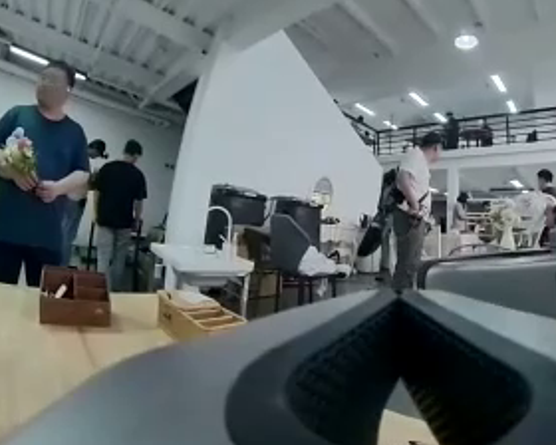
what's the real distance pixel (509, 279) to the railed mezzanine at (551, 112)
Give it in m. 7.45m
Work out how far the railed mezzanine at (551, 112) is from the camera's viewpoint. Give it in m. 4.36m
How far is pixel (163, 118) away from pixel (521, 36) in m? 7.89m
